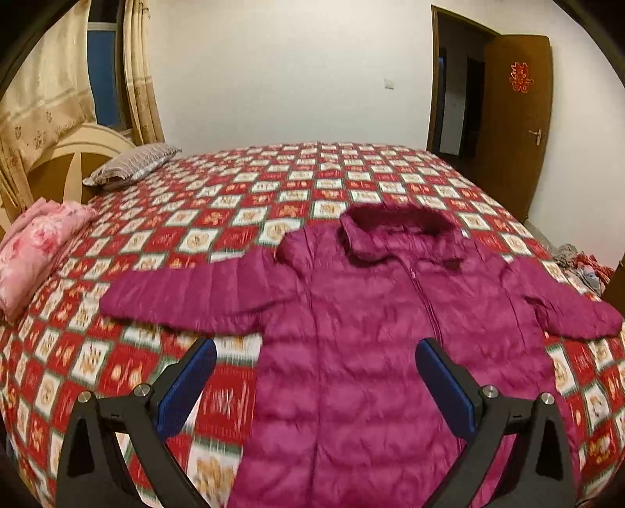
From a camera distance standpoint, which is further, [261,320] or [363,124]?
[363,124]

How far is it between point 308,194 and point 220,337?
44.6 centimetres

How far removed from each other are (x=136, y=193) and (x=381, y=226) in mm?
974

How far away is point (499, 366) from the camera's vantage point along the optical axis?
21.4 cm

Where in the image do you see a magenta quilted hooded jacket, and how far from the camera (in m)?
(371, 332), 0.271 m

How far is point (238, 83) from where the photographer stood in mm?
1473

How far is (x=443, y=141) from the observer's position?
10.332 ft

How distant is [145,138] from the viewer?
4.007ft

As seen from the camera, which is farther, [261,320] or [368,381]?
[261,320]

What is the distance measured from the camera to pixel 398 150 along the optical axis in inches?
41.64

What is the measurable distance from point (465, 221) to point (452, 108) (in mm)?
3829

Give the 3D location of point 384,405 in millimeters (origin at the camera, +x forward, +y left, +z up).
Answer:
(207, -70, -134)

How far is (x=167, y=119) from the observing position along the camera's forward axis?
1481mm

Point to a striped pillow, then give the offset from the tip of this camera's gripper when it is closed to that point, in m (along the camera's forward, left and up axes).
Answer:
(133, 164), offset (0.765, 0.935, 0.576)

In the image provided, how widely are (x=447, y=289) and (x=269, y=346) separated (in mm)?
265

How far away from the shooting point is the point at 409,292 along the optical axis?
32.2 centimetres

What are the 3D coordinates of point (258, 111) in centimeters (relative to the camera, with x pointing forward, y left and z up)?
(165.8, 46.9, 130.8)

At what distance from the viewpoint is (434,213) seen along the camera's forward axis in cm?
41.2

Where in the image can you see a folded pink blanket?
(31,250)

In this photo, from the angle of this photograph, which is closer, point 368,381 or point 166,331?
point 368,381
